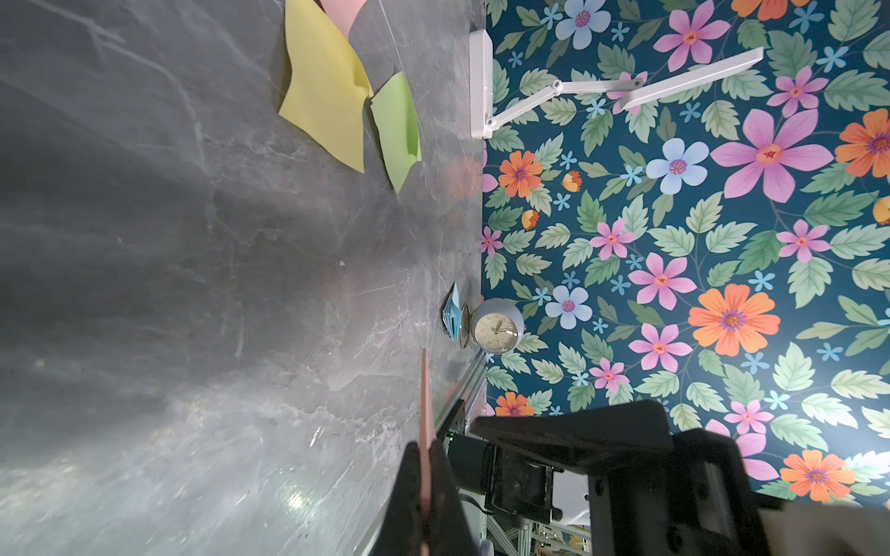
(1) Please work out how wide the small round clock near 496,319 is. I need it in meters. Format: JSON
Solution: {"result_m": 0.085}
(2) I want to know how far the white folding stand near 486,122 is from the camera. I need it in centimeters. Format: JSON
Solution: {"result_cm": 51.1}
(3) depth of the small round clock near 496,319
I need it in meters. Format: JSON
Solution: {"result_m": 0.511}
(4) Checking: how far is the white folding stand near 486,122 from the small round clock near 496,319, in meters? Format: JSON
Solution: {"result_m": 0.304}
